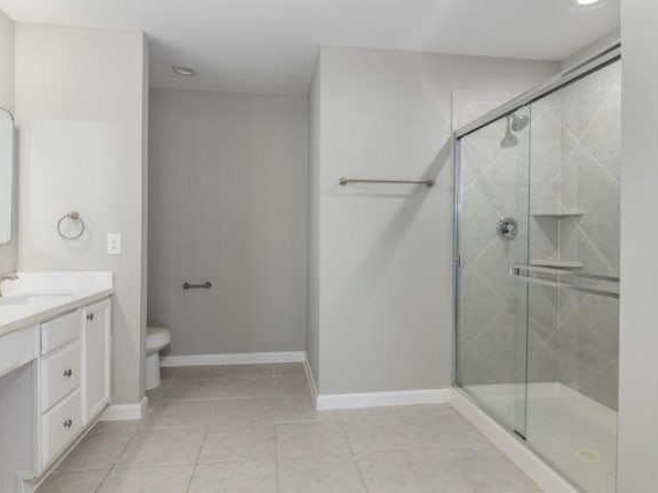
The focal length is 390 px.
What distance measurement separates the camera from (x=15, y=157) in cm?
239

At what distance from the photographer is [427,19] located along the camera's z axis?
238 cm

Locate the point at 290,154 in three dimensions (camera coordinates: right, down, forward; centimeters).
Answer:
(-36, -87, 370)

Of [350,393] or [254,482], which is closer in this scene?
[254,482]

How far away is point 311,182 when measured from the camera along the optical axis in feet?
10.8

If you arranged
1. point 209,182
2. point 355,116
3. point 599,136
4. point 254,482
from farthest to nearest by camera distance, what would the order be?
point 209,182, point 355,116, point 599,136, point 254,482

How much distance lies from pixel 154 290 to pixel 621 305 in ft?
11.2

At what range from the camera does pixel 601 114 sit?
220 cm

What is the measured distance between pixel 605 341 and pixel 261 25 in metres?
2.83

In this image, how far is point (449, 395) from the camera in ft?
9.22

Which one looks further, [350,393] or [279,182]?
[279,182]

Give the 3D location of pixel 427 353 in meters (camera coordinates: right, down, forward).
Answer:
(0.71, 0.77, 2.81)

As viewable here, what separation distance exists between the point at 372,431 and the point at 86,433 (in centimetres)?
166

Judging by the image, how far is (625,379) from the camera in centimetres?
119

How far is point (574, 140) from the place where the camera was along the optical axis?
2.31m

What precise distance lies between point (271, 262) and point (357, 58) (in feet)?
6.28

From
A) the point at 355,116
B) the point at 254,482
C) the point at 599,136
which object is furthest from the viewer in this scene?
the point at 355,116

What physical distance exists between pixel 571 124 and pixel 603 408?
5.49 feet

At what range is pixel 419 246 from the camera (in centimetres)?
278

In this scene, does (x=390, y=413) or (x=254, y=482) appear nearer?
(x=254, y=482)

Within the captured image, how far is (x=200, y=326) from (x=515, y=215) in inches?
109

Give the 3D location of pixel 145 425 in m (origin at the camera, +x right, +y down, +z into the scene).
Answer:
(-1.13, 1.11, 2.42)

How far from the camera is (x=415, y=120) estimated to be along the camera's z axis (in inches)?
109
